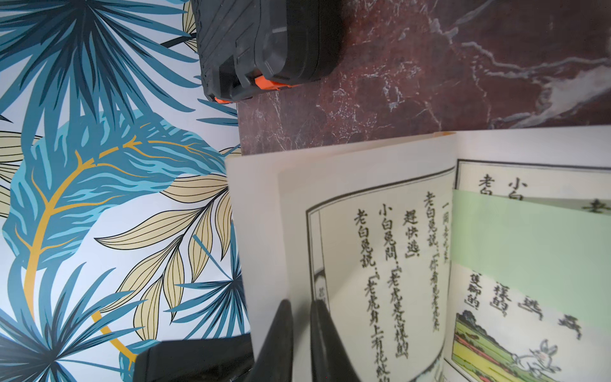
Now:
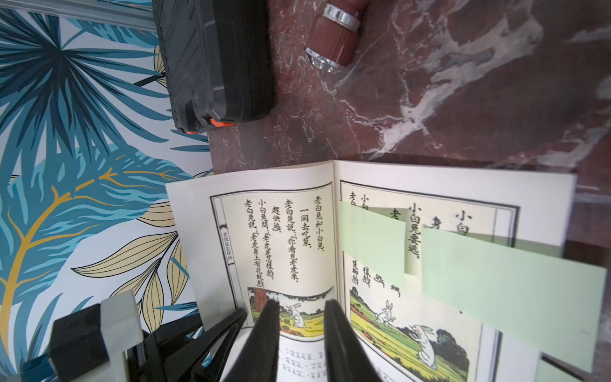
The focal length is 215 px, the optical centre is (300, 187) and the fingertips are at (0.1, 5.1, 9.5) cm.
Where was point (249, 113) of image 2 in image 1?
[312, 68]
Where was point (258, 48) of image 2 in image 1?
out of view
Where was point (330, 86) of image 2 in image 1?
[446, 24]
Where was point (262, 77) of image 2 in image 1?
[334, 18]
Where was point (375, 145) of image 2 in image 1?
[528, 107]
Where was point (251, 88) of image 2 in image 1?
[319, 32]
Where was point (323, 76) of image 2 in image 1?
[435, 10]
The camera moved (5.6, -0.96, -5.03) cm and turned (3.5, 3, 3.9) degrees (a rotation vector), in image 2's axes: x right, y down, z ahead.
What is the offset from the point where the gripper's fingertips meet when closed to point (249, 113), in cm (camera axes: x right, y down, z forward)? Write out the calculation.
Match in image 1: (312, 68)
Lens distortion: small
Without the rotation = (312, 68) rotated by (-3.5, -3, -3.9) degrees = (293, 85)
Parallax in x = 293 - 249 = 44 px
Pixels from centre = 293 - 300 = -7 px
Depth = (focal length * move right - pixels from centre * move ahead) / parallax = (215 * 5.6 - (-7) * (-5.03)) / 44 = (1204 - 35.21) / 44 = 1168.79 / 44 = 26.6 cm
Right of the camera: about -6.3 cm
Down from the camera: about -8.6 cm
From the fingertips = (right, down, depth) - fingertips = (-6.3, -8.6, 26.6) - (0.1, 5.1, 9.5) = (-6.4, -13.7, 17.1) cm
Between the fingers? no
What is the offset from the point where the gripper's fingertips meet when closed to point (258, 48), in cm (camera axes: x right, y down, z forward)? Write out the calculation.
Match in image 1: out of view, so can't triangulate
Estimated depth: about 25.6 cm
Right of the camera: about -5.0 cm
Down from the camera: about -15.5 cm
From the fingertips = (right, down, depth) - fingertips = (-5.0, -15.5, 25.6) - (0.1, 5.1, 9.5) = (-5.1, -20.6, 16.1) cm
Between the fingers? no
